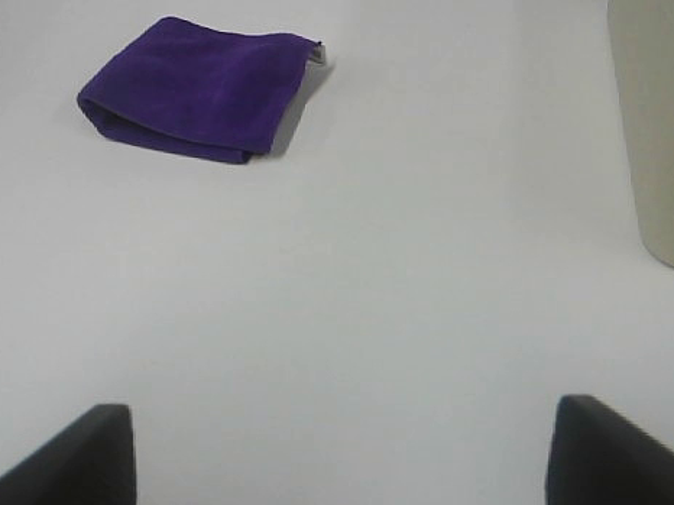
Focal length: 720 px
Q: Can you tell me whether the spot at x=197, y=418 or the towel @ x=195, y=87 is closer to the camera?
A: The nearer to the camera, of the spot at x=197, y=418 and the towel @ x=195, y=87, is the spot at x=197, y=418.
Q: Depth to the spot at x=223, y=492, please. Use millimeters.
A: The camera is separated from the spot at x=223, y=492 by 428 millimeters.
Q: How far does the spot at x=475, y=194 lie from the point of view of this shot? Use millimeters.
A: Seen from the camera, the spot at x=475, y=194 lies at a depth of 557 millimeters.
Q: For this image, determine the depth of the spot at x=123, y=196. Use millimeters.
A: From the viewpoint of this photo, the spot at x=123, y=196 is 585 millimeters away.
Q: The towel @ x=195, y=87 and the spot at x=123, y=196: distance? Use millimeters.
A: Taking depth into account, the towel @ x=195, y=87 and the spot at x=123, y=196 are 114 millimeters apart.
Q: Say the depth of the spot at x=457, y=466. Use millimeters.
A: The spot at x=457, y=466 has a depth from the camera of 426 millimeters.
Q: Roughly how far is the spot at x=475, y=194 from the spot at x=197, y=418 in the actual scene? Use millimeters.
A: A string stretched from the spot at x=475, y=194 to the spot at x=197, y=418 would measure 265 millimeters.
Q: depth from camera for the spot at x=629, y=478
Use millimeters.
A: Seen from the camera, the spot at x=629, y=478 lies at a depth of 92 millimeters.
